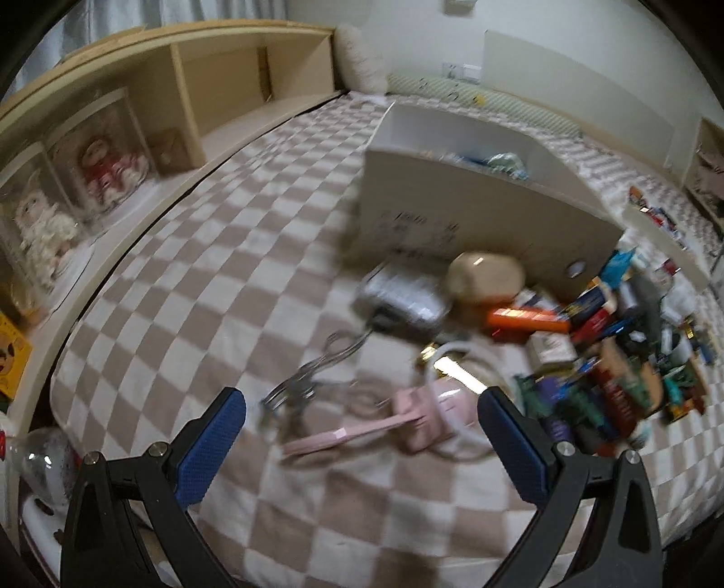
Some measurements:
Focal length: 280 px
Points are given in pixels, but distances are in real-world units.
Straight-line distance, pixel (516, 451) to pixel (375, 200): 21 cm.
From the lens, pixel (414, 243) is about 25 cm away.
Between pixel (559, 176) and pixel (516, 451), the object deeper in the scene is pixel (559, 176).
